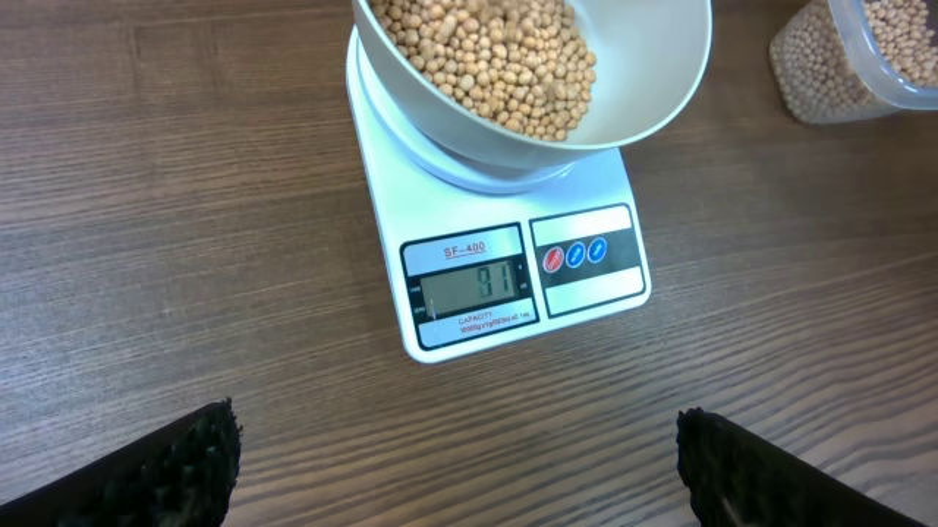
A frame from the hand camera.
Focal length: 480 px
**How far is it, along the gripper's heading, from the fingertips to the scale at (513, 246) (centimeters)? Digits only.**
16.5

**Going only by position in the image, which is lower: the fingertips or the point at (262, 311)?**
The fingertips

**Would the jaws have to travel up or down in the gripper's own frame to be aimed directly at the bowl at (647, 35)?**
up

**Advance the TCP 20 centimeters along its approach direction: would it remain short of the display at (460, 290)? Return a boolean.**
False

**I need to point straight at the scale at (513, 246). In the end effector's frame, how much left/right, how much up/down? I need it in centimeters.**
2.4 right / 3.2 down

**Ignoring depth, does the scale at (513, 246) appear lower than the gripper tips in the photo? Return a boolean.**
False

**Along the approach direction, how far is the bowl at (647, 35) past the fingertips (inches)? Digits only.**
7.9

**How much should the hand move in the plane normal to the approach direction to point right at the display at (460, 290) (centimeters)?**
0.5 left / 4.8 down

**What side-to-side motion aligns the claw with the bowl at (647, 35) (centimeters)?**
9.2 right

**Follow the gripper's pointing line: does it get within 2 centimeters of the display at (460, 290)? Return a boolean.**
False

